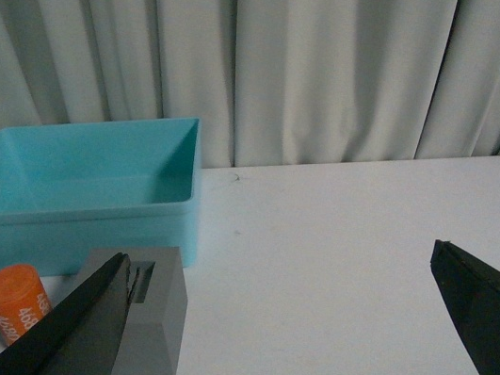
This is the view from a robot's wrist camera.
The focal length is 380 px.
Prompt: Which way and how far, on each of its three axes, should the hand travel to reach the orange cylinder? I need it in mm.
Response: 202 left, 188 down and 150 forward

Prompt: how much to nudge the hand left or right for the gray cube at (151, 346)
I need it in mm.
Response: 79 left

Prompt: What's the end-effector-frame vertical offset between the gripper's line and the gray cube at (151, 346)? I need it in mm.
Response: 211 down

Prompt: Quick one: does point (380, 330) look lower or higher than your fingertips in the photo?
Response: lower

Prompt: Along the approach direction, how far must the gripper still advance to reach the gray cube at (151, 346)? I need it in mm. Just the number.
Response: 120

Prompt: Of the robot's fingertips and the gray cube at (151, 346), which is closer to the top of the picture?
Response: the robot's fingertips

